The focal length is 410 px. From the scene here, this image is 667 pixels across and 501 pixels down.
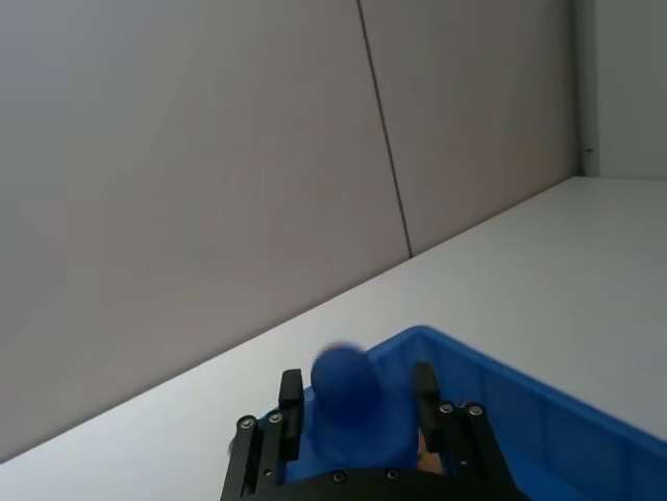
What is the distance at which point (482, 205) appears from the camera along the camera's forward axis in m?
0.70

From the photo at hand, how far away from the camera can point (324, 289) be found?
22.63 inches

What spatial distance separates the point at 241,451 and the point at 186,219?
363 mm

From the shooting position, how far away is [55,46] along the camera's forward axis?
0.38 m

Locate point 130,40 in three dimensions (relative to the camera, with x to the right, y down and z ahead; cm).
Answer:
(-20.4, -20.4, 40.7)

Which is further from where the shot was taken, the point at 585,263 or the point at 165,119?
the point at 585,263

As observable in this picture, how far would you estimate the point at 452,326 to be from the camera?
44.7 cm

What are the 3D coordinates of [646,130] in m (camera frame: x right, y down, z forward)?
(0.508, -0.184, 0.663)

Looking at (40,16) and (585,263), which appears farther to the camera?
(585,263)

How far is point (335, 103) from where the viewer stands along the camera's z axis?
532mm

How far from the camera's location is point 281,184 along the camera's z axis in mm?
514

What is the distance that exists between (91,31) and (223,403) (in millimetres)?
384

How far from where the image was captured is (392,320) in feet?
1.59

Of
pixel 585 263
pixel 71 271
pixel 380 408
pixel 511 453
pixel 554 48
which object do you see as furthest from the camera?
pixel 554 48

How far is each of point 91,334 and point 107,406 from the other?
8.8 cm

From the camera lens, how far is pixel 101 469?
36.6cm

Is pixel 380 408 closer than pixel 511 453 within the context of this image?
Yes

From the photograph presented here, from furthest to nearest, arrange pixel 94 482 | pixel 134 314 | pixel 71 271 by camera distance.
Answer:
1. pixel 134 314
2. pixel 71 271
3. pixel 94 482

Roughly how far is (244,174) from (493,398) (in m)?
0.35

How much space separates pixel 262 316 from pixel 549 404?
367 millimetres

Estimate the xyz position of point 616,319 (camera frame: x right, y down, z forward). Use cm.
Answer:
(27.1, 7.3, 39.2)

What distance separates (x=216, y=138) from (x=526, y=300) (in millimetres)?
395

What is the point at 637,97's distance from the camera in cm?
65.6
